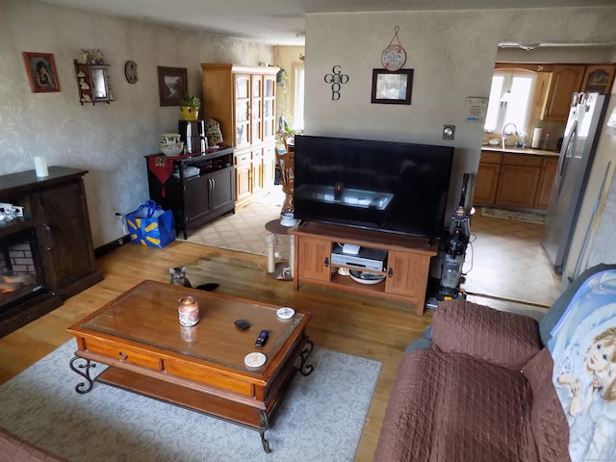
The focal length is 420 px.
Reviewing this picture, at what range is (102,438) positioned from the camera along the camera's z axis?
199 centimetres

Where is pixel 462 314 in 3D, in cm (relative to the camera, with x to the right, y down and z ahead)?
(74, 40, 200)

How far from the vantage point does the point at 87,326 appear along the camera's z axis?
2.14 m

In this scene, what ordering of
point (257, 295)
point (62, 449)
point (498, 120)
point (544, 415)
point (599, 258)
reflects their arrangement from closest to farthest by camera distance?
point (544, 415) → point (62, 449) → point (599, 258) → point (257, 295) → point (498, 120)

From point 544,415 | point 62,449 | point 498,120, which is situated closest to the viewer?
point 544,415

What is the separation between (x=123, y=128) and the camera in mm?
4074

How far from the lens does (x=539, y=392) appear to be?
66.5 inches

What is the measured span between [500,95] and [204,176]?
14.2 feet

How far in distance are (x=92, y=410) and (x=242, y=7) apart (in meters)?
2.83

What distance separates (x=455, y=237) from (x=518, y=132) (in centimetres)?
380

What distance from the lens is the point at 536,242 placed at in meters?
4.71

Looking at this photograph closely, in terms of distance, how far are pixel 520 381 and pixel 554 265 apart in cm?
259

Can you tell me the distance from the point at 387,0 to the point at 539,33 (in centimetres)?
105

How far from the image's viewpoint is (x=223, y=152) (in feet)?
16.1

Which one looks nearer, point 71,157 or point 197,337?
point 197,337

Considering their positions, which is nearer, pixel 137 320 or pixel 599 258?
pixel 137 320

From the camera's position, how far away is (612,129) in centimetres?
310

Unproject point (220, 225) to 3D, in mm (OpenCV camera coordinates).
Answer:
(-1028, -62, 4934)

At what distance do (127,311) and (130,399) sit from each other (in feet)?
1.53

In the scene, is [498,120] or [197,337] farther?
[498,120]

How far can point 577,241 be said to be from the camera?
11.5ft

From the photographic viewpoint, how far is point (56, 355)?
2.57 meters

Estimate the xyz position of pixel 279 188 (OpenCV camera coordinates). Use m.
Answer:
(-0.45, -0.68, 6.65)
